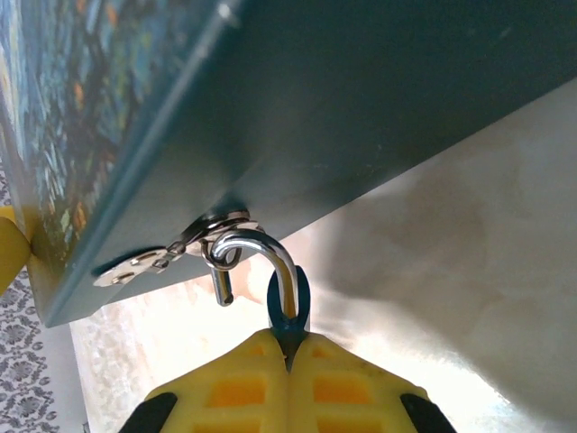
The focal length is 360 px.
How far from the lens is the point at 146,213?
0.06m

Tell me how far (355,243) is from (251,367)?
5.2cm

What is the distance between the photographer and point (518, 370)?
0.08 m

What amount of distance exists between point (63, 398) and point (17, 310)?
165 mm

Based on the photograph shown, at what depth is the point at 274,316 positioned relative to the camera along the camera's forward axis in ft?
0.30

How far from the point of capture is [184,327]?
219mm

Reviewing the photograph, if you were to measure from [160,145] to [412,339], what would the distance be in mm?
87

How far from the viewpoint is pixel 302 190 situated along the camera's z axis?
0.08 metres

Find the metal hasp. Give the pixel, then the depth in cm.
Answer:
(171, 253), 8.7 cm

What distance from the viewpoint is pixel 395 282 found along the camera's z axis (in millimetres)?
101

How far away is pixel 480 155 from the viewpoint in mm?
80

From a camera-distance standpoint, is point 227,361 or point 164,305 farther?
point 164,305

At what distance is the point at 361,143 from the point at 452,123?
2.0 centimetres

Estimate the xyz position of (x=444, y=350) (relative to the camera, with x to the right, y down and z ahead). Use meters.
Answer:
(0.041, 0.034, 0.093)

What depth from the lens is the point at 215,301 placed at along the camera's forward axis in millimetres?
184

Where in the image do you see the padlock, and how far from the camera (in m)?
(290,307), 0.089 m

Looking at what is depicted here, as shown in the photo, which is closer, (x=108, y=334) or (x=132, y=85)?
(x=132, y=85)

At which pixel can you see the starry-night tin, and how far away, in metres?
[361, 108], 0.050 metres

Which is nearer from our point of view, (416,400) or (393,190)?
(416,400)

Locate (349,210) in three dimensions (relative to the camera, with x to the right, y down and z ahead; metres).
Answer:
(0.019, -0.003, 0.110)
